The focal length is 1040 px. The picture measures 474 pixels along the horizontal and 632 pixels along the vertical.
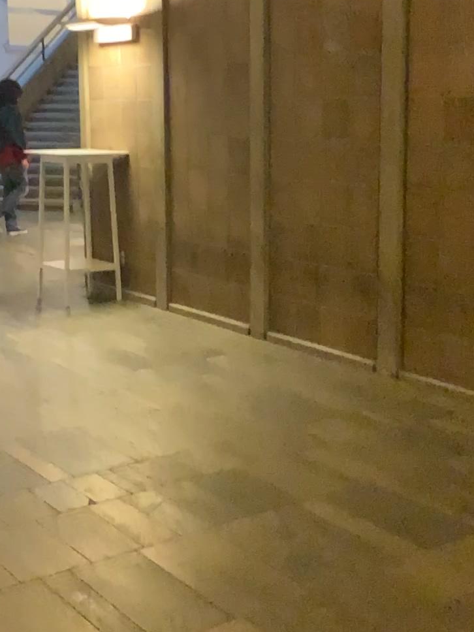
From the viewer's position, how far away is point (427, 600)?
128 inches

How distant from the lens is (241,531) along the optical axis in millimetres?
3769

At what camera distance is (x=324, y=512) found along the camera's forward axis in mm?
3936

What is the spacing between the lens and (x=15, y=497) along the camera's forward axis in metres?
4.08
